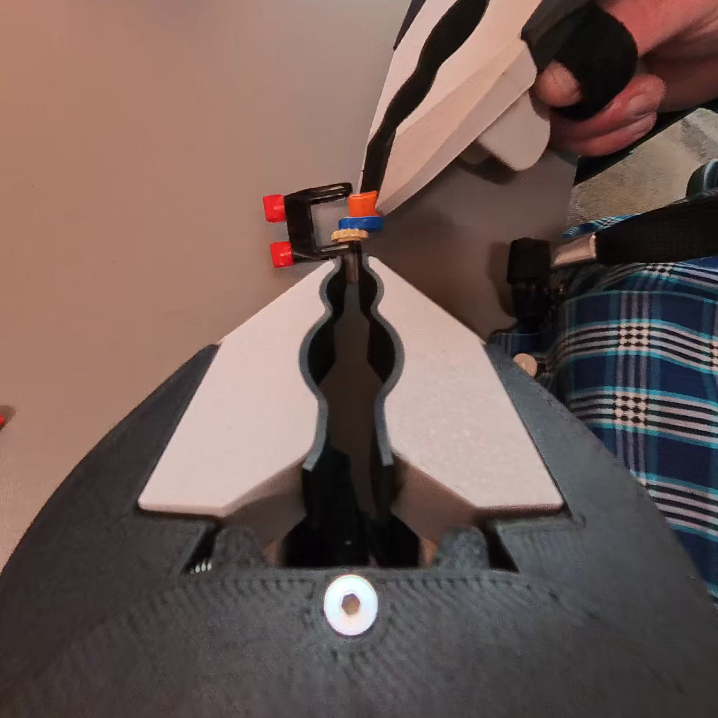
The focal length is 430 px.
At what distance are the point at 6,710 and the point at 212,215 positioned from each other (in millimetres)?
131

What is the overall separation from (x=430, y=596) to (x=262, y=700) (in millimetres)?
20

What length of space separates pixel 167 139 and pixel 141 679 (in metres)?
0.15

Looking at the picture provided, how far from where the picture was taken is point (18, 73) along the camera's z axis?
12.7 centimetres

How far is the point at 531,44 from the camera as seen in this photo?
0.375ft

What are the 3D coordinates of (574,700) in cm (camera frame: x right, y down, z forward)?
(2.1, 3.3, 4.7)

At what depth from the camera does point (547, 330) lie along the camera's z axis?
0.17 m

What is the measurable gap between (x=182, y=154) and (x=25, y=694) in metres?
0.15

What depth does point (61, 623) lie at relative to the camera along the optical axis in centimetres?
5.5

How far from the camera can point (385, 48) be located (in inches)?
7.32

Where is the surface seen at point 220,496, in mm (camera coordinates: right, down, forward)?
(-21, 20, 68)

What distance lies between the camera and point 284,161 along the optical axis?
158mm

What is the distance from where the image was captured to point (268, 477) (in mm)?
70

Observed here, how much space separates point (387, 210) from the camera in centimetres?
14.5

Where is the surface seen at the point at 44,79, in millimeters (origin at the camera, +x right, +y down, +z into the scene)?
(-103, -92, 129)

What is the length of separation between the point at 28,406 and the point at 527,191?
217 mm

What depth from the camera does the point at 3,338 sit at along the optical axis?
119 millimetres
